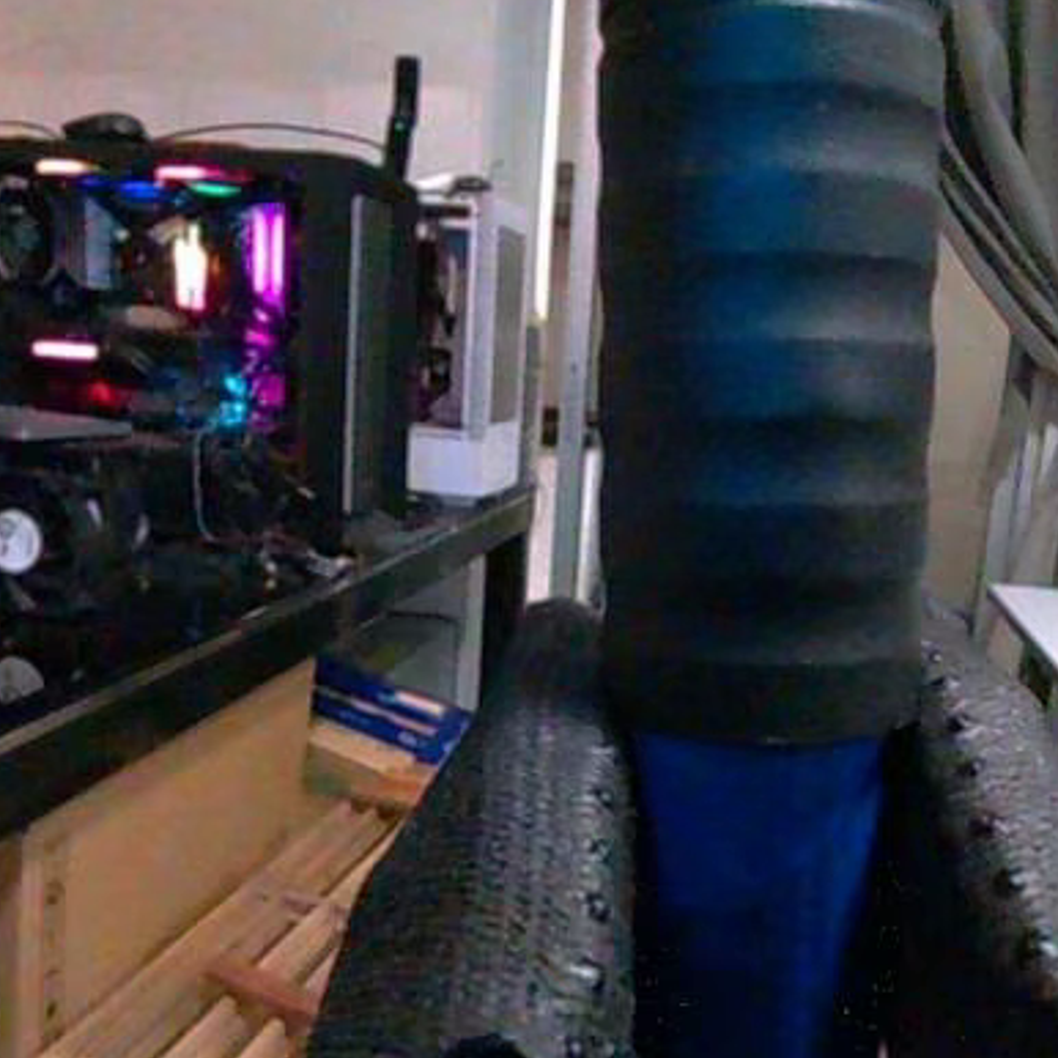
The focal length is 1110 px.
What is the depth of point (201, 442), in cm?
112.3
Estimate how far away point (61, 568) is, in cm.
87.9
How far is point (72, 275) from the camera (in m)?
1.203
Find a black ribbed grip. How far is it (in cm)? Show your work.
Pixel: (771, 58)
Endpoints: (604, 319), (927, 319)
Apparent size = 927 - 604 = 323 px
True size ≈ 2.0 cm
Depth = focal length · true size / apparent size = 1110 · 2.0 / 323 = 6.9 cm
